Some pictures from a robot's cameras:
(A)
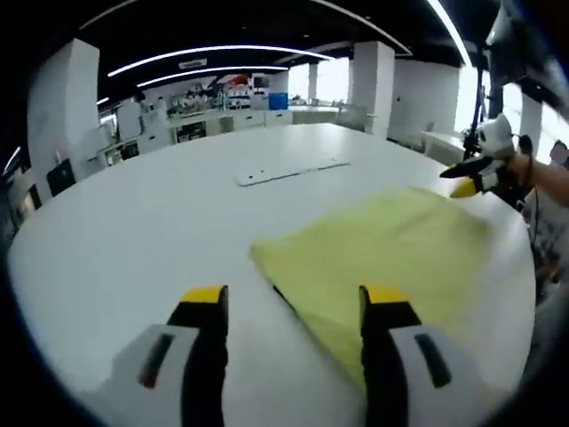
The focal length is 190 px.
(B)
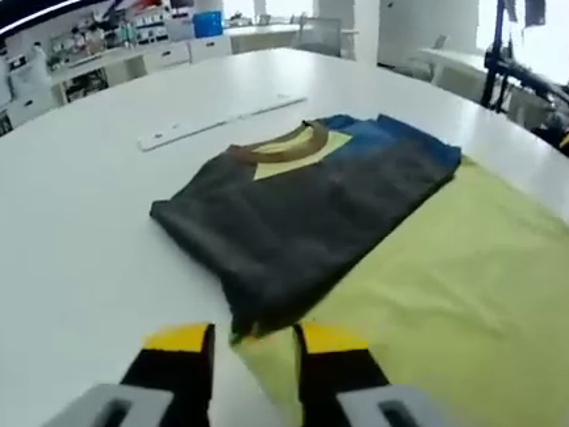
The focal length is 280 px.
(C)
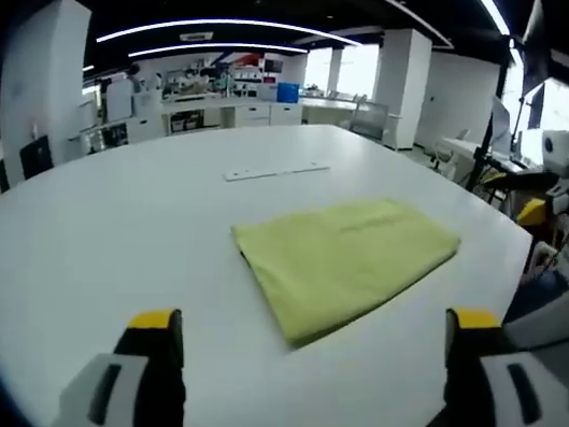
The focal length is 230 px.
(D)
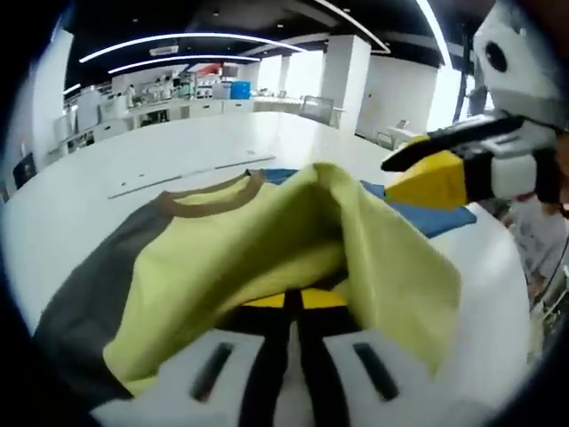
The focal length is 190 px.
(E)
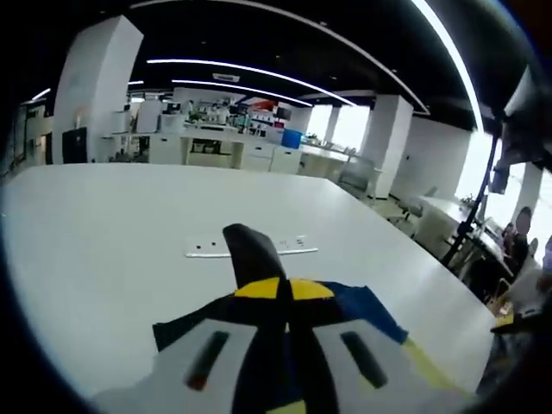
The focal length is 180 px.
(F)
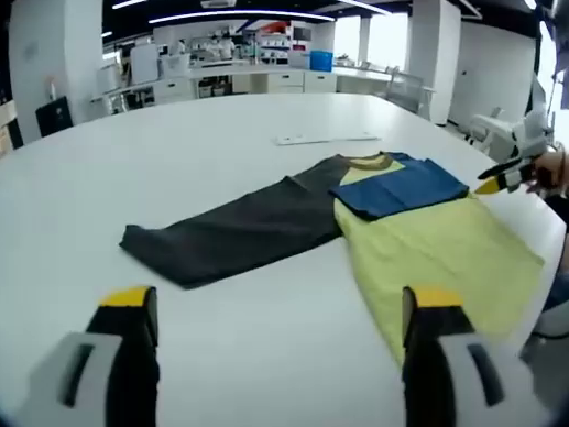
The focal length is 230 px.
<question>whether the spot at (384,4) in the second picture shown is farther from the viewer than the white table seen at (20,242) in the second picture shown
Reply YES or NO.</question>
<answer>YES.</answer>
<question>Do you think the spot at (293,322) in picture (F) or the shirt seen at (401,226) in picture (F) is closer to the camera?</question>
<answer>Comparing the spot at (293,322) in picture (F) with the shirt seen at (401,226) in picture (F), the nearer to the camera is the spot at (293,322) in picture (F).</answer>
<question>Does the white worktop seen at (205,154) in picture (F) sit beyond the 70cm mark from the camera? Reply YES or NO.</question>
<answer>NO.</answer>
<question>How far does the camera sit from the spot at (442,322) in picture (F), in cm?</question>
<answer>In camera coordinates, the spot at (442,322) in picture (F) has a depth of 6.8cm.</answer>
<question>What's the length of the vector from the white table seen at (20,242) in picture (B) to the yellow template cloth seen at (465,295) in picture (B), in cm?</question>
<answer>Taking depth into account, the white table seen at (20,242) in picture (B) and the yellow template cloth seen at (465,295) in picture (B) are 42.0cm apart.</answer>
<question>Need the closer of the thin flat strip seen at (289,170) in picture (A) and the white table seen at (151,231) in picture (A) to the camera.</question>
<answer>Out of the thin flat strip seen at (289,170) in picture (A) and the white table seen at (151,231) in picture (A), closest to the camera is the white table.</answer>
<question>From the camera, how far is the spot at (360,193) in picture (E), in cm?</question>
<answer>The spot at (360,193) in picture (E) is at a depth of 252.8cm.</answer>
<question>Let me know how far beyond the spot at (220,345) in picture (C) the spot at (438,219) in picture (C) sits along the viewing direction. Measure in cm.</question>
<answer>The difference in camera distance, the spot at (438,219) in picture (C) minus the spot at (220,345) in picture (C), is 23.1cm.</answer>
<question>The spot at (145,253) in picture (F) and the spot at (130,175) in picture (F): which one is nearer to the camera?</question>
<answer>In the comparison between the spot at (145,253) in picture (F) and the spot at (130,175) in picture (F), the closer to the camera is the spot at (145,253) in picture (F).</answer>
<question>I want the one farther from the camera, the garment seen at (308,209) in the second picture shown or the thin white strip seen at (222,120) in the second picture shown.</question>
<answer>Comparing how far the garment seen at (308,209) in the second picture shown and the thin white strip seen at (222,120) in the second picture shown are from the camera, the farther is the thin white strip.</answer>
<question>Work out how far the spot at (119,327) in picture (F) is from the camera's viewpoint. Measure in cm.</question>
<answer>The spot at (119,327) in picture (F) has a depth from the camera of 6.6cm.</answer>
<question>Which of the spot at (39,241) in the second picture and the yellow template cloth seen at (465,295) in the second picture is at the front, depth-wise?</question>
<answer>Looking at the spot at (39,241) in the second picture and the yellow template cloth seen at (465,295) in the second picture, what sits nearer the lens is the yellow template cloth seen at (465,295) in the second picture.</answer>
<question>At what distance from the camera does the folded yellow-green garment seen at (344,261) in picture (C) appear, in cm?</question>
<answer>The folded yellow-green garment seen at (344,261) in picture (C) sits 31.6cm from the camera.</answer>
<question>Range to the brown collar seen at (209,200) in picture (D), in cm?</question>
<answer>The scene depth at the brown collar seen at (209,200) in picture (D) is 19.4cm.</answer>
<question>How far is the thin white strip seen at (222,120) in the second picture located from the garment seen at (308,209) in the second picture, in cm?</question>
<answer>The actual distance between the thin white strip seen at (222,120) in the second picture and the garment seen at (308,209) in the second picture is close to 24.5cm.</answer>
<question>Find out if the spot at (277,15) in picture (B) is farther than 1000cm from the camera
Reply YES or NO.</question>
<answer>NO.</answer>
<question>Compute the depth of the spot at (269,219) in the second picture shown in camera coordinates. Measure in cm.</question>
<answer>Along the camera's viewing axis, the spot at (269,219) in the second picture shown is 22.1cm out.</answer>
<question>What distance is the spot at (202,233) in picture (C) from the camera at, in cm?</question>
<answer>In camera coordinates, the spot at (202,233) in picture (C) has a depth of 35.7cm.</answer>
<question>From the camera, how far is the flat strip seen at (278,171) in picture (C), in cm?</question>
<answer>The flat strip seen at (278,171) in picture (C) appears at a camera distance of 58.8cm.</answer>
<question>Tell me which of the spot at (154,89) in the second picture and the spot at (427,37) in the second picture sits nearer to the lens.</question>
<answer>From the camera's viewpoint, the closer of the spot at (154,89) in the second picture and the spot at (427,37) in the second picture is the spot at (154,89) in the second picture.</answer>
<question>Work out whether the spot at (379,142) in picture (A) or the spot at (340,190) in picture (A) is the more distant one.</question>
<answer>When the spot at (379,142) in picture (A) and the spot at (340,190) in picture (A) are compared by camera distance, the farther is the spot at (379,142) in picture (A).</answer>
